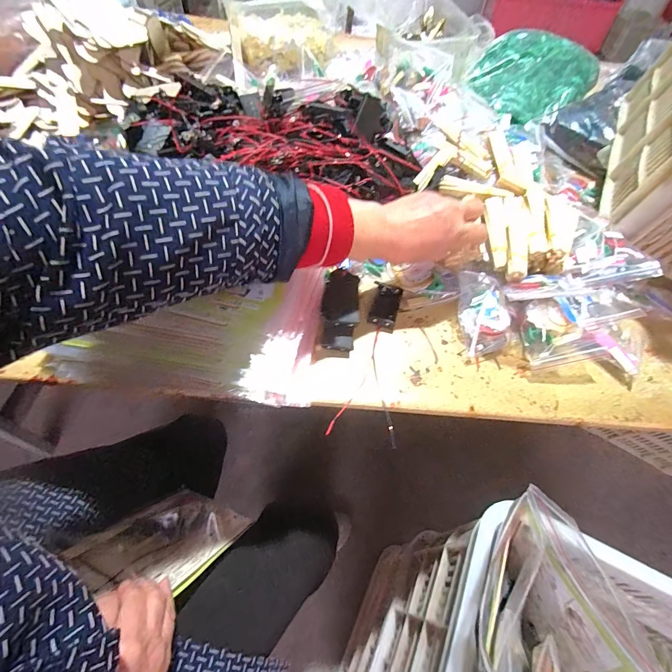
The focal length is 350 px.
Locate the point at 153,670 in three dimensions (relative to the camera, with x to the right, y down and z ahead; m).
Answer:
(-0.148, 0.271, 0.281)

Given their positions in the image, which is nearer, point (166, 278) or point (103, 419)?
point (166, 278)

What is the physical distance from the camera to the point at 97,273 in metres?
0.203

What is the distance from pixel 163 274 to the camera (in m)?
0.229

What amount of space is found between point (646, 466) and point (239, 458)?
1173 mm

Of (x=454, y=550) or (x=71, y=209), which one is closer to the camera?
(x=71, y=209)

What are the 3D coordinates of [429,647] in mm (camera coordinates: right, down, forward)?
(110, 368, 409)

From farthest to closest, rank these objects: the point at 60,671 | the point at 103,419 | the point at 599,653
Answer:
1. the point at 103,419
2. the point at 599,653
3. the point at 60,671

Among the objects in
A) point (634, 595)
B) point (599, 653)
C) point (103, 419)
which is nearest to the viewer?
point (599, 653)

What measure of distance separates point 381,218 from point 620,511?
3.469ft

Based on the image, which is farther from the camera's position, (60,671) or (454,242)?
(454,242)

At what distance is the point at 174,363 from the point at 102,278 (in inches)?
5.49

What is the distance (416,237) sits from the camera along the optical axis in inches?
13.64

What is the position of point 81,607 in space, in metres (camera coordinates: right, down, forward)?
(-0.160, 0.171, 0.218)

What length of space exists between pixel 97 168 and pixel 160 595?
364 mm

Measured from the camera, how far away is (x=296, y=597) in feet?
1.430

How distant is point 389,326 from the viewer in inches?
15.88

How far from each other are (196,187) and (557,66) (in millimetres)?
838

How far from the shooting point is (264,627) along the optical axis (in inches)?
16.10

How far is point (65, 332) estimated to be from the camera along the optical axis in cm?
20.8

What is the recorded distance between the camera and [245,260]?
0.869ft

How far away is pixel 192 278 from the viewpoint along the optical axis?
246 millimetres

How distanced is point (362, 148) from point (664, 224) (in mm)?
376
